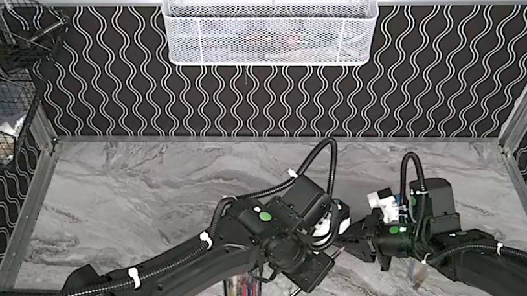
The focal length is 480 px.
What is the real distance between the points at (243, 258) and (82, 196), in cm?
67.5
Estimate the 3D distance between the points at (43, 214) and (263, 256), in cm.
68.7
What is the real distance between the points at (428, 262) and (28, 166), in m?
0.961
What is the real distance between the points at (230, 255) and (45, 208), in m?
0.698
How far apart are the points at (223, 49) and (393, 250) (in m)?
0.480
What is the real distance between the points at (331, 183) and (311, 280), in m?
0.151
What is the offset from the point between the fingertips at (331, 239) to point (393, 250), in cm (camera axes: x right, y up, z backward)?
9.0, -0.9, 8.7
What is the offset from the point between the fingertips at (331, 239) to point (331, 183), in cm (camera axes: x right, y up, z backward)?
-2.2, 10.0, 13.6
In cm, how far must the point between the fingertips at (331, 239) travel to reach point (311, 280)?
17.0
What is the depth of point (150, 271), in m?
0.509
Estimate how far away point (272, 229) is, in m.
0.596
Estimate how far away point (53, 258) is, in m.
1.014
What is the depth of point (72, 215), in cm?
108.9
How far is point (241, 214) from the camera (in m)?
0.604
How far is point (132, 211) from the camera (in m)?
1.092
